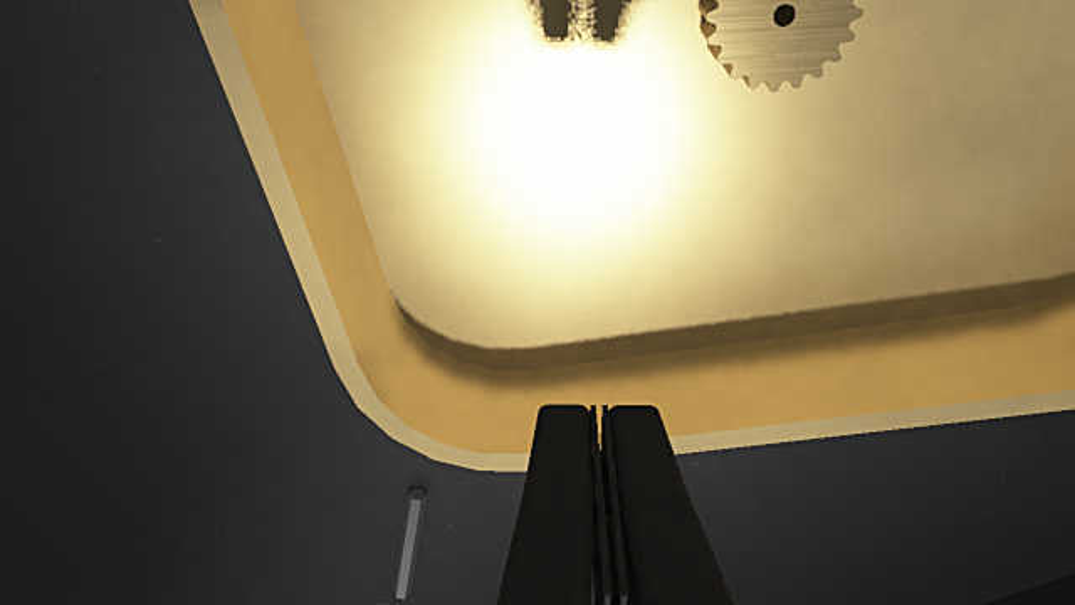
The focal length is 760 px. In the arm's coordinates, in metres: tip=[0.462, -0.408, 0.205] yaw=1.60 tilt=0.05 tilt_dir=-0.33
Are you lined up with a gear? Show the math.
Gear: pixel (776, 39)
Where the gripper would land: (583, 171)
Offset right in the picture ≈ 0.051 m
Offset up in the picture ≈ 0.046 m
Picture right, in the arm's axes = (cos(yaw), sin(yaw)) = (cos(1.60), sin(1.60)) = (-0.029, 1.000)
Picture up, in the arm's axes = (-sin(yaw), cos(yaw)) = (-1.000, -0.029)
Move = offset right × picture right + offset up × picture up = 0.051 × (-0.029, 1.000) + 0.046 × (-1.000, -0.029) = (-0.047, 0.050) m
New position = tip + move = (0.462, -0.408) + (-0.047, 0.050) = (0.415, -0.358) m
Length of the move = √((-0.047)² + 0.050²) = 0.069 m
Lined up (within 0.02 m)? 0.069 ≥ 0.02, so no
